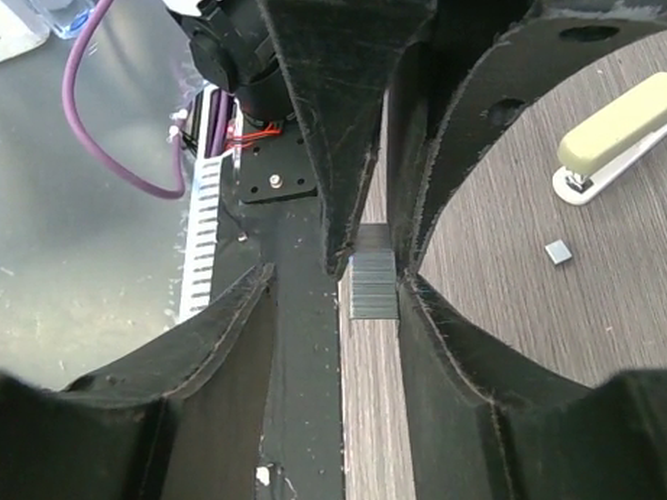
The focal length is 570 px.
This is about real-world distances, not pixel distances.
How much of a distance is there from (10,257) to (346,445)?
1.171 ft

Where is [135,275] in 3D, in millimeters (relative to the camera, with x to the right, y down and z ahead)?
(-163, 20, 472)

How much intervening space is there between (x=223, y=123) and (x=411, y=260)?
1.291 feet

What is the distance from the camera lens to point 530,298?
37.2cm

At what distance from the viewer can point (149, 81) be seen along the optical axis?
22.42 inches

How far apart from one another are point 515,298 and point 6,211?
47.3 cm

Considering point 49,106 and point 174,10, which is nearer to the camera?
point 174,10

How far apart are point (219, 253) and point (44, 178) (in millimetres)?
224

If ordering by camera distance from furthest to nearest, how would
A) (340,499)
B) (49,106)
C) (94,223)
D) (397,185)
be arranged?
(49,106), (94,223), (340,499), (397,185)

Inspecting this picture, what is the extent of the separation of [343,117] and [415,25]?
3.5 centimetres

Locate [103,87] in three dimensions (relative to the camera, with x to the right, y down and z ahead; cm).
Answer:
(-24.2, -17.1, 58.7)

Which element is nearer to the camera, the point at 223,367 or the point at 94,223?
the point at 223,367

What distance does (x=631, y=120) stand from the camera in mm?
348

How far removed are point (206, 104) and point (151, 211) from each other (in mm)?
116

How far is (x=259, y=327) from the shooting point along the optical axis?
4.87 inches

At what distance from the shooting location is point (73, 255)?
0.50 metres

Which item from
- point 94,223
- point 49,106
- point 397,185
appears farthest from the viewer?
point 49,106

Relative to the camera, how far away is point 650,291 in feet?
1.15

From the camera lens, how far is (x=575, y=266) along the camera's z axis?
37.2 centimetres

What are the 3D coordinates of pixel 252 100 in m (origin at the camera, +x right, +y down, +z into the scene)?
(-0.065, -0.120, 0.448)

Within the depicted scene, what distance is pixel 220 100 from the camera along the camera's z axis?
527mm

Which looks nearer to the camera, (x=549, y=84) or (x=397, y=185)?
(x=549, y=84)

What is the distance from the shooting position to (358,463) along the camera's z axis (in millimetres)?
365
